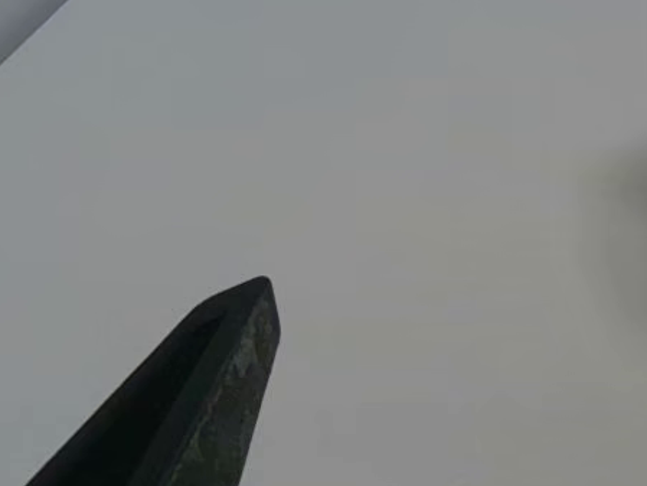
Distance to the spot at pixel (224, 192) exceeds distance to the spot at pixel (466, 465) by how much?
125 mm
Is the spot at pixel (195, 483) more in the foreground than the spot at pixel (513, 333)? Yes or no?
yes
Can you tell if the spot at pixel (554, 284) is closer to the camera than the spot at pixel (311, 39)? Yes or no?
yes
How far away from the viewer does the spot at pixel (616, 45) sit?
415 mm
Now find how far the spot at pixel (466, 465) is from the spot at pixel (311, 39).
274 mm
